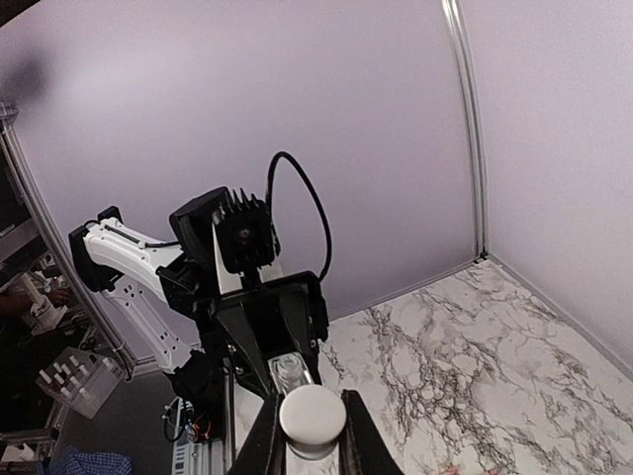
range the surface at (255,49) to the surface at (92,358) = 87.6 cm.
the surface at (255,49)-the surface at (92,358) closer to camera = The surface at (255,49).
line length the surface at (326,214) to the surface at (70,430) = 85.2 cm.
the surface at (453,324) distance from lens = 67.0 cm.
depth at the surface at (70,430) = 61.7 cm.
